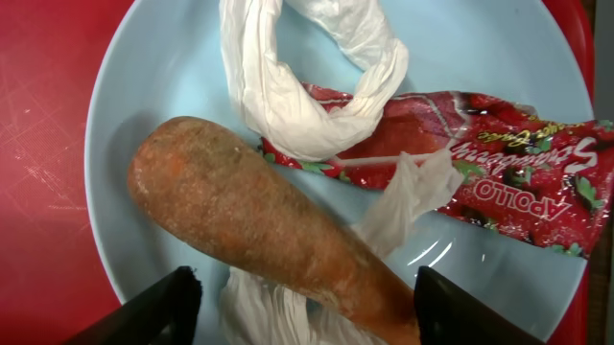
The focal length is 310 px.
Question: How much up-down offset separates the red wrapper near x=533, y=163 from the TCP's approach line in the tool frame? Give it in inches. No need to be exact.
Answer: 1 inch up.

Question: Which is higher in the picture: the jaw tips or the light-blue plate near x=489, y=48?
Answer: In the picture, the light-blue plate near x=489, y=48 appears higher than the jaw tips.

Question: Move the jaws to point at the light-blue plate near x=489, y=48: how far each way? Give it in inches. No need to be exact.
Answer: 3 inches to the right, 2 inches up.

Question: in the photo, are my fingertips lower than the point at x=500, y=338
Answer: No.

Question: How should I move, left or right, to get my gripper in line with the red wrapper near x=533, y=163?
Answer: Right.

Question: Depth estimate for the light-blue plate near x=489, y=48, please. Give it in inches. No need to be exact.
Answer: ~5 inches.

